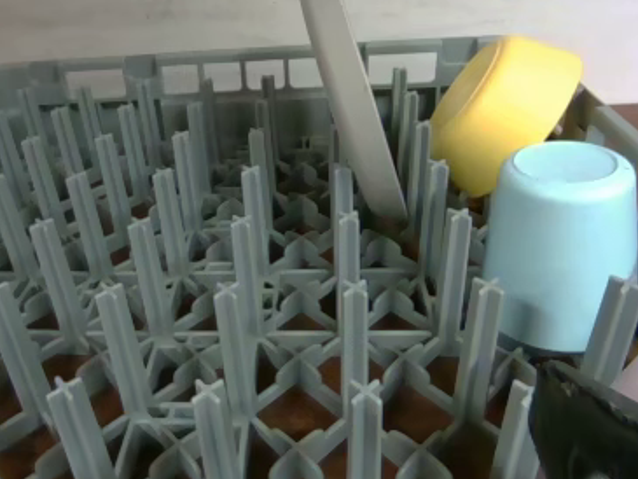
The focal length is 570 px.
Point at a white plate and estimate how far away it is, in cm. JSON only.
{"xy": [366, 149], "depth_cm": 30.8}
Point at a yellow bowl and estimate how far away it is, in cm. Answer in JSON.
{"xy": [500, 107], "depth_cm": 35.2}
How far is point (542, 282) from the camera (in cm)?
27.6
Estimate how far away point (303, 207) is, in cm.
44.4
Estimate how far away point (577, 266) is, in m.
0.27
